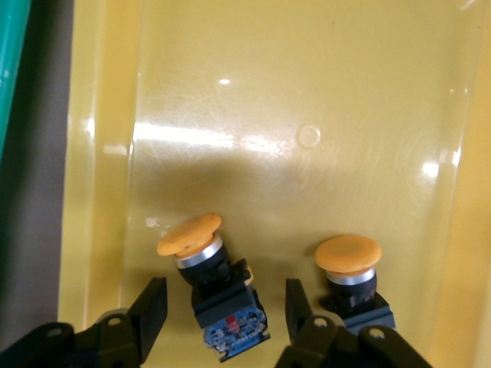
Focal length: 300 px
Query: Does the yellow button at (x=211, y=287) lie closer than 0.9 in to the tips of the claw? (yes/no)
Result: yes
